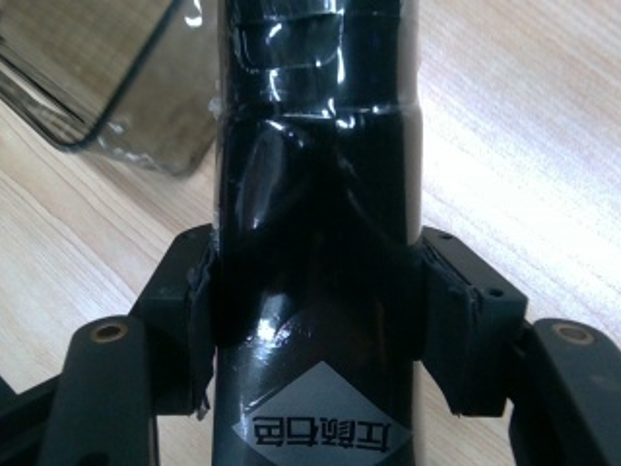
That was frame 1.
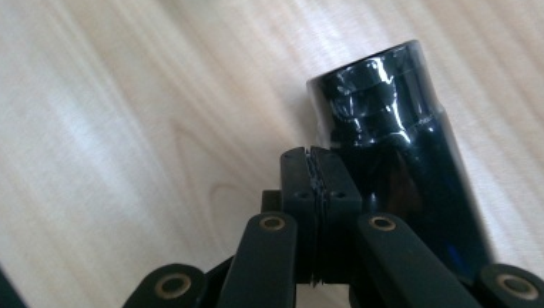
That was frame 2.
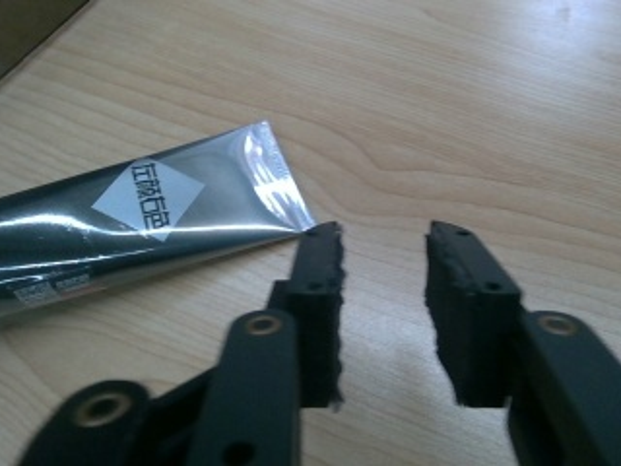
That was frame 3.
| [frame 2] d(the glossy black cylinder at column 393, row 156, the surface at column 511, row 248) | 8.0cm |
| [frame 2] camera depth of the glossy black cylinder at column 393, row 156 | 8.8cm |
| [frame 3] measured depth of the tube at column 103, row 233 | 15.6cm |
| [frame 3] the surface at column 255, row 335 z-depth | 7.0cm |
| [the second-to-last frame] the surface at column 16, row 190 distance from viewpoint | 13.7cm |
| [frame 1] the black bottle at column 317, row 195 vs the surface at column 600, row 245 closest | The black bottle at column 317, row 195 |
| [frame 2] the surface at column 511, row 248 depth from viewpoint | 12.1cm |
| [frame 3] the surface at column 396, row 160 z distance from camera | 18.4cm |
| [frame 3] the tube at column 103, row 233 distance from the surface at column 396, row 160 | 11.9cm |
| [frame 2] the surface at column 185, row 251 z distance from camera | 13.2cm |
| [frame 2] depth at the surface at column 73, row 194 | 13.5cm |
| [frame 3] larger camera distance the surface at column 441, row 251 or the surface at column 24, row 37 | The surface at column 24, row 37 |
